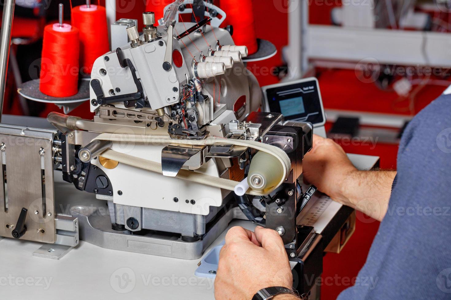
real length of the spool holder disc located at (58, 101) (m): 0.12
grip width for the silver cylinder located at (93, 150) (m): 0.02
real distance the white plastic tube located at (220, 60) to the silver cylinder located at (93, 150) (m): 0.23
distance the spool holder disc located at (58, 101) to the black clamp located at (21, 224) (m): 0.22
